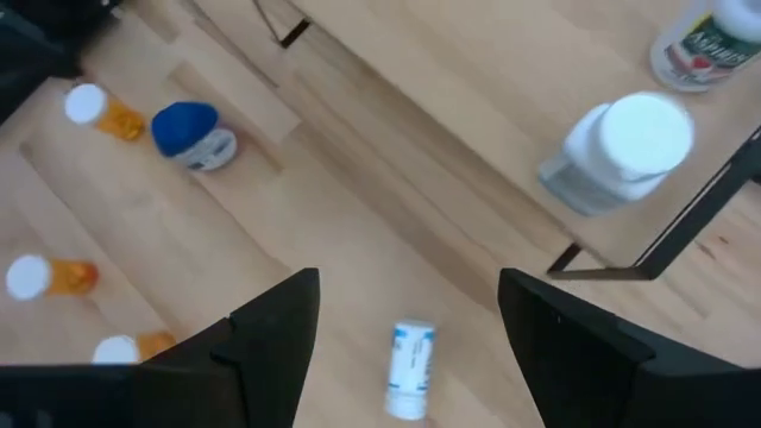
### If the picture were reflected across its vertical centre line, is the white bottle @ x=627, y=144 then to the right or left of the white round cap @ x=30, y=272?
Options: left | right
left

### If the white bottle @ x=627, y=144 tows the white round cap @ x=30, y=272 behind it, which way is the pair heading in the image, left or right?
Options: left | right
right

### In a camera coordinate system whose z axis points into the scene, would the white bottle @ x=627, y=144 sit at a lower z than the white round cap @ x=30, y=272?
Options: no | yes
yes

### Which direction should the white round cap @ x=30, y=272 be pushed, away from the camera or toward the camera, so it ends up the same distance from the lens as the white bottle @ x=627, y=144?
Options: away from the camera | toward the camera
toward the camera

